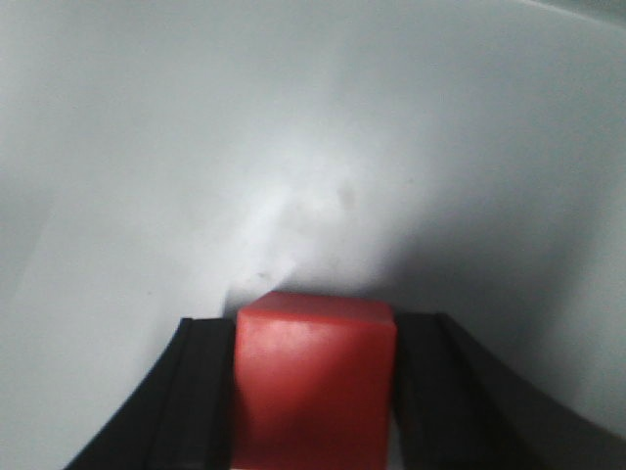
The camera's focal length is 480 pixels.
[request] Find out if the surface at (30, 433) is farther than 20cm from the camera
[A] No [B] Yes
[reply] A
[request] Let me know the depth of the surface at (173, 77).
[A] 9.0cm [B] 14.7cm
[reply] B
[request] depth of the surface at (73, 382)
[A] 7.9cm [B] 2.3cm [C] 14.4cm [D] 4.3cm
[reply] C
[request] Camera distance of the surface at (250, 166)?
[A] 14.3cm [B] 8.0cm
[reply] A
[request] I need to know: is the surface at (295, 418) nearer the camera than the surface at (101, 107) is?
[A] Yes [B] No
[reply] A
